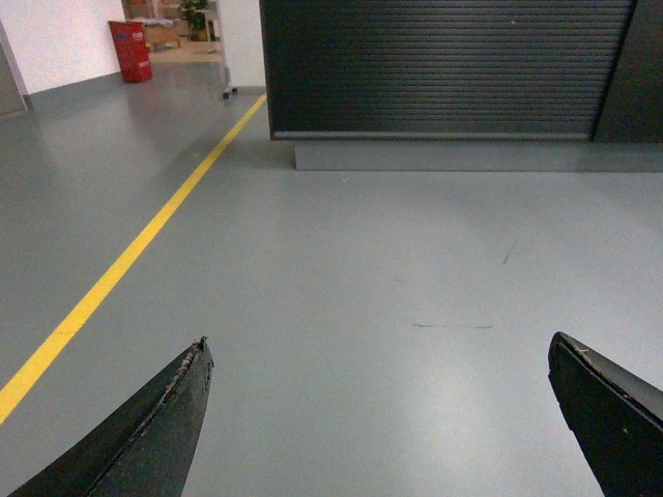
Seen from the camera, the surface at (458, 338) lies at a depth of 1.01 m.
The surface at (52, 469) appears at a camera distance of 0.06 m.
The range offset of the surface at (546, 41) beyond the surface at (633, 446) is 1.43 m.
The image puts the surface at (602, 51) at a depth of 1.51 m.
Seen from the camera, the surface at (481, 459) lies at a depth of 0.73 m.
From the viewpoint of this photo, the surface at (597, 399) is 0.08 m away.
